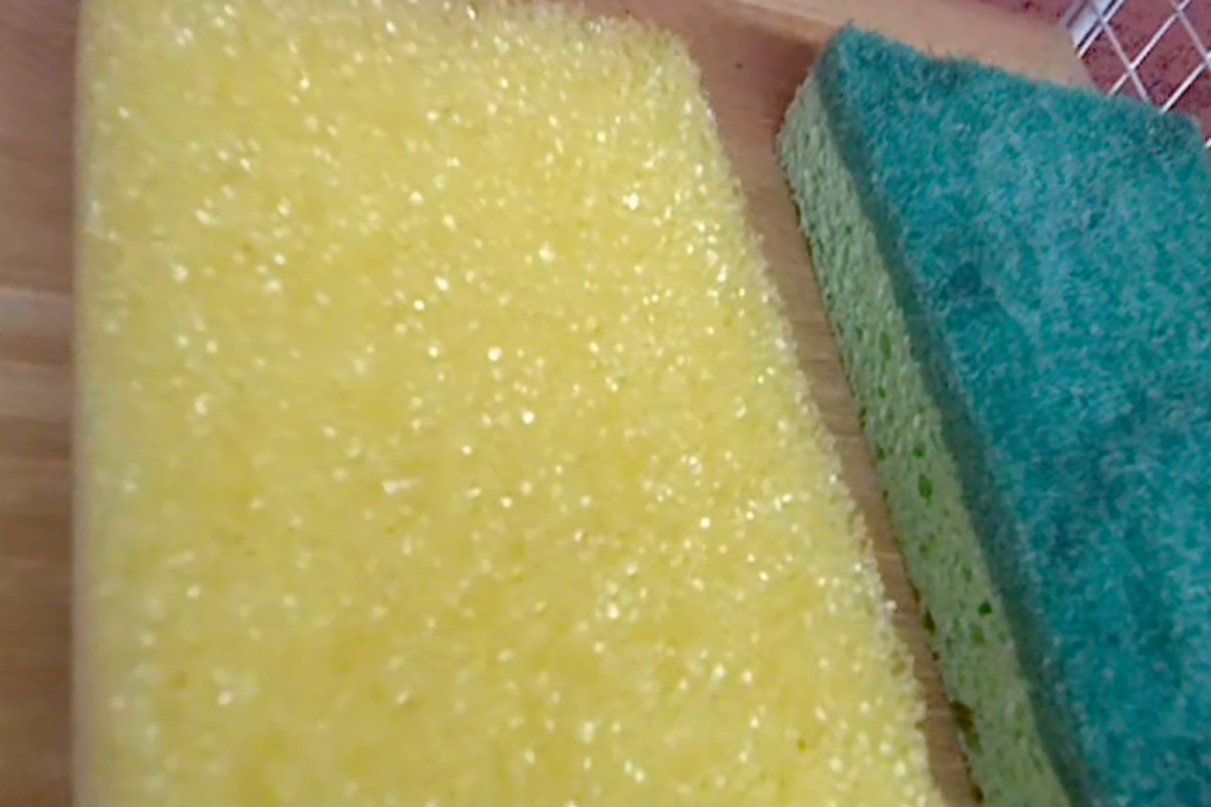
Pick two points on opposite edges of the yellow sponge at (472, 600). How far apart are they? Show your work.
True size: about 7.7 cm
Edges: (73, 604), (887, 597)
Apparent size = sqrt((887 - 73)^2 + (604 - 597)^2) = 814 px
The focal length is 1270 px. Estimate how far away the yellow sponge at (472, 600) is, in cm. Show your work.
Depth = focal length * true size / apparent size = 1270 * 7.7 / 814 = 12.0 cm
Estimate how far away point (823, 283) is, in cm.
17.5
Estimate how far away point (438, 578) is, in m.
0.113
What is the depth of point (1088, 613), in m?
0.134
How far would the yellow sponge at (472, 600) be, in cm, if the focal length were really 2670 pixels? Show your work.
Depth = focal length * true size / apparent size = 2670 * 7.7 / 814 = 25.3 cm
